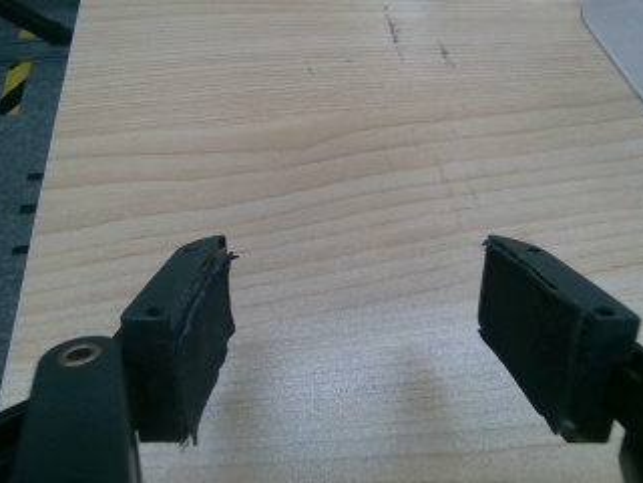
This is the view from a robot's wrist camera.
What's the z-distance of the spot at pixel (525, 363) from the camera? 84 mm
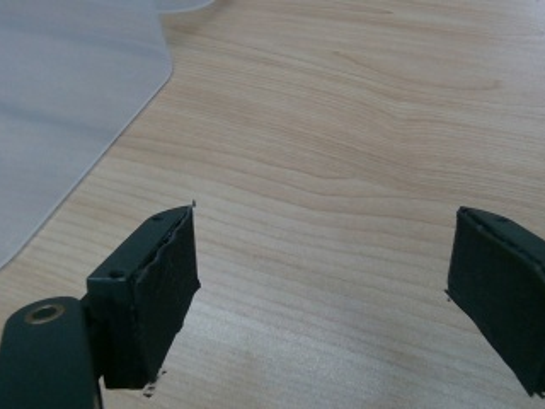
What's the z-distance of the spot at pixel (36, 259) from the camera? 161 mm
